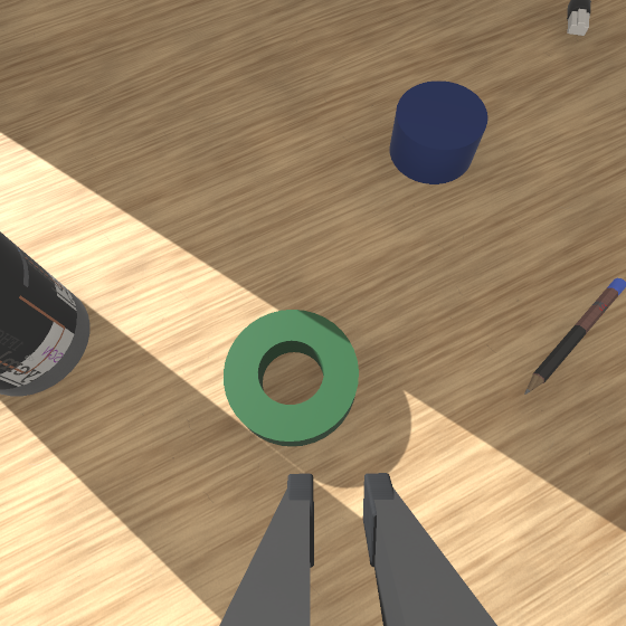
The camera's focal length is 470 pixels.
Query: Is the gap between the camera and the cylinder @ [437, 131] smaller than 13 centimetres? True or false?
Result: False.
Query: From where this photo was taken, how far away is the spot at pixel [322, 36]? Answer in a sentence.
Result: Along the camera's viewing axis, the spot at pixel [322, 36] is 34.3 centimetres out.
Query: Need the closer of the plug @ [578, 17] and the pencil @ [576, 334] to the camera. Answer in a sentence.
Result: Comparing how far the plug @ [578, 17] and the pencil @ [576, 334] are from the camera, the nearer is the pencil.
Query: Please give distance of the cylinder @ [437, 131] from the plug @ [578, 17]. Answer in a sentence.
Result: A straight line from the cylinder @ [437, 131] to the plug @ [578, 17] would be 16.4 centimetres long.
Query: Which one's nearer, the spot at pixel [398, 357] or the spot at pixel [7, 48]? Answer in a sentence.
Result: The nearer to the camera, of the spot at pixel [398, 357] and the spot at pixel [7, 48], is the spot at pixel [398, 357].
Query: Estimate the camera's range to the spot at pixel [240, 301]. Answer in a sentence.
Result: The camera sees the spot at pixel [240, 301] at a depth of 26.3 centimetres.
